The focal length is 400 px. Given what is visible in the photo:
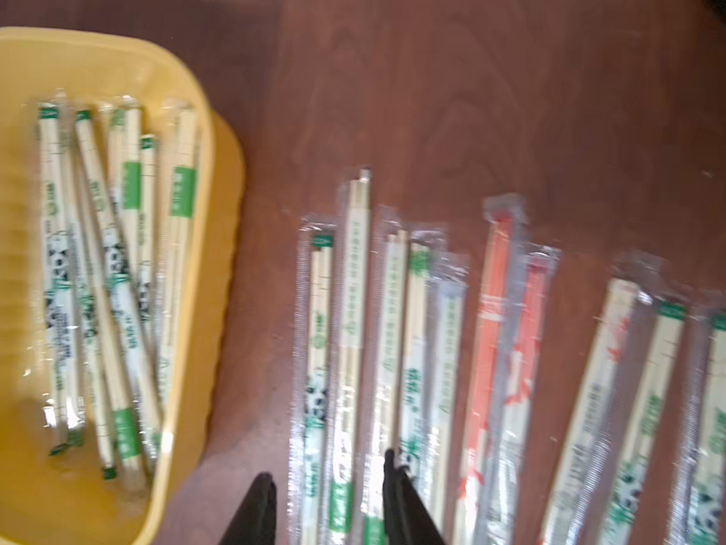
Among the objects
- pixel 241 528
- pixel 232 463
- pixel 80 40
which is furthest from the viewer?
pixel 232 463

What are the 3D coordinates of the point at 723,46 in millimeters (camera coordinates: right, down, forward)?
(169, -99, 200)

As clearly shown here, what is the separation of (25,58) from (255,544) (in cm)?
25.8

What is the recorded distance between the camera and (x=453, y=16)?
218 mm

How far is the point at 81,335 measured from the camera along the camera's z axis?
240 millimetres

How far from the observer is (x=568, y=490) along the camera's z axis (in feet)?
0.703

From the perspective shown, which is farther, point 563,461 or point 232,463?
point 232,463

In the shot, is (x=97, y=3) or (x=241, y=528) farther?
(x=97, y=3)

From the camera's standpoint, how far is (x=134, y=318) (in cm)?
23.0

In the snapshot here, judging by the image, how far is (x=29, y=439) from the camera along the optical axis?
0.247 m

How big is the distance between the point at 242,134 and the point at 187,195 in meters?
0.046

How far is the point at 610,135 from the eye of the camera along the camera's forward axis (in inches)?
8.25

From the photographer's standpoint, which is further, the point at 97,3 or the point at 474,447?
the point at 97,3

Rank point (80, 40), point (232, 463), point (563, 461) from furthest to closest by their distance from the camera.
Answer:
point (232, 463)
point (563, 461)
point (80, 40)

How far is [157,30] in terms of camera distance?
239mm

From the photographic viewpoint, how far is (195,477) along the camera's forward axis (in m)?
0.244

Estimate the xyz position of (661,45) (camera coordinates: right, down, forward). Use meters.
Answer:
(0.144, -0.102, 0.204)

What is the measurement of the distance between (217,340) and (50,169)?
144mm

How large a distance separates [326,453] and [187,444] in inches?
3.03

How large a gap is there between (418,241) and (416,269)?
14 mm

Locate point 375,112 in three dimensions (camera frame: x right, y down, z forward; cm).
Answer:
(0.6, -8.3, 22.4)

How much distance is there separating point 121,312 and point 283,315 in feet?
0.318

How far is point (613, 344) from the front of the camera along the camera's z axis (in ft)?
0.690
